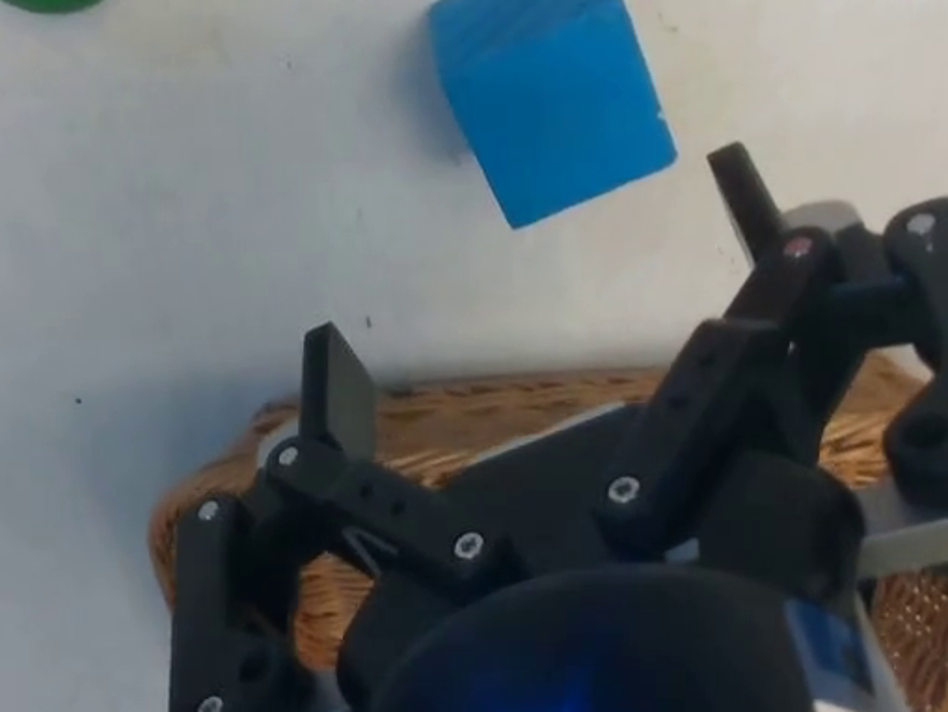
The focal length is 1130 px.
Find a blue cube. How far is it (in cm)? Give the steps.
Position in the image: (546, 82)
Opposite edges: (456, 120), (637, 46)
Apparent size = √((637 − 456)² + (120 − 46)²) = 196 px
Physical size ≈ 4.8 cm
Distance from the camera = focal length × physical size ÷ apparent size = 1130 × 4.8 ÷ 196 = 27.7 cm
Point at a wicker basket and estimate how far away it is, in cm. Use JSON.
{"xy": [434, 427], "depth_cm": 38.0}
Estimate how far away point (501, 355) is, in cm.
40.7
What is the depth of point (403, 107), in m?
0.344
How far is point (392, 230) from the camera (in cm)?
37.3
